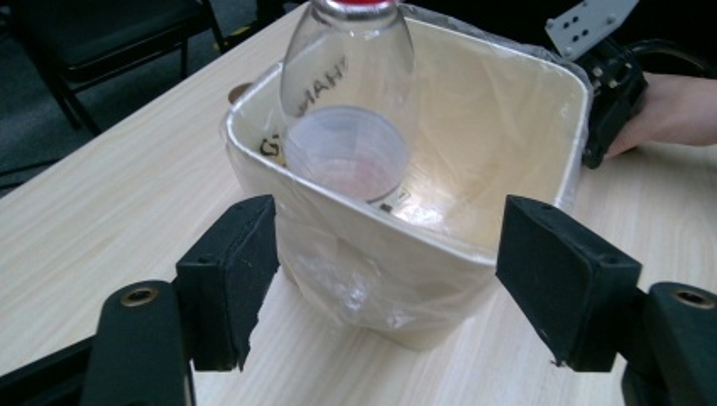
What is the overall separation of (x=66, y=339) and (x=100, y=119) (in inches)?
51.20

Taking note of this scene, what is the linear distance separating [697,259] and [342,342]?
30.6 centimetres

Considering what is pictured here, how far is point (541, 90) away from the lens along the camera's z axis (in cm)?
22.6

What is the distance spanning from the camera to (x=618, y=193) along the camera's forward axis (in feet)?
1.146

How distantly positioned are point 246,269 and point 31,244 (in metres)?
0.329

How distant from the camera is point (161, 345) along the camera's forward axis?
0.056 metres

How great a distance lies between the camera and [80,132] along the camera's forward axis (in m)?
1.258

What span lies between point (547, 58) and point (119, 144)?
0.388 meters

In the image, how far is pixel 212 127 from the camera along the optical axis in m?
0.388

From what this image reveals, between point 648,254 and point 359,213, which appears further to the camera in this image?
point 648,254

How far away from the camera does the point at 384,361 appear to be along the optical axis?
0.825 ft

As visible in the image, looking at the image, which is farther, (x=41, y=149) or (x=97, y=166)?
(x=41, y=149)

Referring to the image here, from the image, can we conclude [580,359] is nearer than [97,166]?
Yes

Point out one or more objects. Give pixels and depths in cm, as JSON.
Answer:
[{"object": "bin", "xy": [523, 127], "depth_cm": 24.7}]

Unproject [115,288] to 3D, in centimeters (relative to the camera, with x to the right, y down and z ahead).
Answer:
(-18.5, 6.5, 27.7)

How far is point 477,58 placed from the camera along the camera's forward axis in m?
0.239

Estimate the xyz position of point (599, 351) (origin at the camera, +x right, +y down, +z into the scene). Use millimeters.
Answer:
(47, 29, 71)

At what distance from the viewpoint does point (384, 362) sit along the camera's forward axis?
0.823ft
